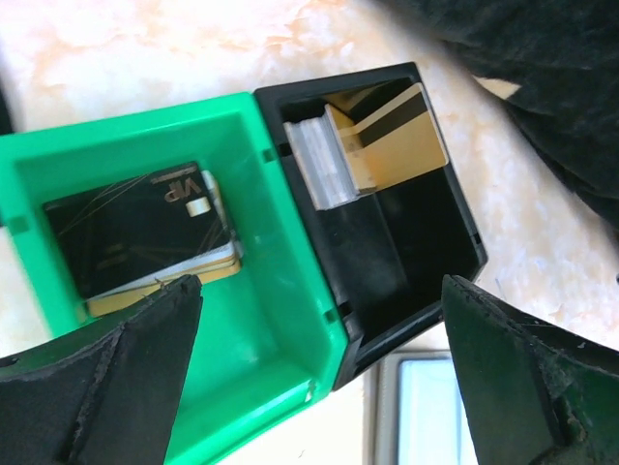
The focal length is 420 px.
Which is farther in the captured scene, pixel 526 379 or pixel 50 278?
pixel 50 278

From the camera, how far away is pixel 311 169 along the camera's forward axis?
246 millimetres

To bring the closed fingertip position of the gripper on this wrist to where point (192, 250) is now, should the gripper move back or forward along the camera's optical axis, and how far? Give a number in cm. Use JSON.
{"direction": "forward", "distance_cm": 9.2}

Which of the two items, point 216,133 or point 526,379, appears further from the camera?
point 216,133

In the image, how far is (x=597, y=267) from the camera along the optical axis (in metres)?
0.462

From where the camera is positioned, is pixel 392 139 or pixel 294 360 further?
pixel 392 139

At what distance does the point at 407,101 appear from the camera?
0.266 metres

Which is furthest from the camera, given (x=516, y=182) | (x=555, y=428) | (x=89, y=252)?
(x=516, y=182)

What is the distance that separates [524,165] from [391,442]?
307 mm

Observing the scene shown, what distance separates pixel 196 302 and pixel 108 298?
4.07 inches

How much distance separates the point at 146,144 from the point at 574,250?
448mm

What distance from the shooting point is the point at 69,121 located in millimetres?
248

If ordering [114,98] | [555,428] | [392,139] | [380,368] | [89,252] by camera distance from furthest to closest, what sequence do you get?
[380,368] > [392,139] > [114,98] > [89,252] > [555,428]

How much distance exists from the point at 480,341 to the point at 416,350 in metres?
0.235

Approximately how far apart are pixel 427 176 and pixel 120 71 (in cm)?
21.2

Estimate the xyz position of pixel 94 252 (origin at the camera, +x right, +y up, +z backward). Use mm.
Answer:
(-112, -10, -220)

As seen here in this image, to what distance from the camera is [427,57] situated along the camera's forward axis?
15.29 inches

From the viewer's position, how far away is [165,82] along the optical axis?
0.905 ft

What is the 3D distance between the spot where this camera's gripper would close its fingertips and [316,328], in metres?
0.078

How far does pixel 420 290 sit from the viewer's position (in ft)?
1.043

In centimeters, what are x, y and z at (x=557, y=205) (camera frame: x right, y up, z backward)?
(27.1, 2.9, -44.5)

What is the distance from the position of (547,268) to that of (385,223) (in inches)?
8.29

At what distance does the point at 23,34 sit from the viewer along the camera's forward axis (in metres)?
0.244

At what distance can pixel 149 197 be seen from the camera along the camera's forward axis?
0.235 meters

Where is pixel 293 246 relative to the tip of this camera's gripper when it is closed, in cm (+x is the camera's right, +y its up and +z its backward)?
(-1.2, 1.2, -6.4)

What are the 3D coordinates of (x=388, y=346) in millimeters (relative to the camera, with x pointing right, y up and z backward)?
(51, -73, -267)

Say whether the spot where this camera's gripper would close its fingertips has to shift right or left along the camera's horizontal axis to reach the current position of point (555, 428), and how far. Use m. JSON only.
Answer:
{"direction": "right", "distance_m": 0.042}
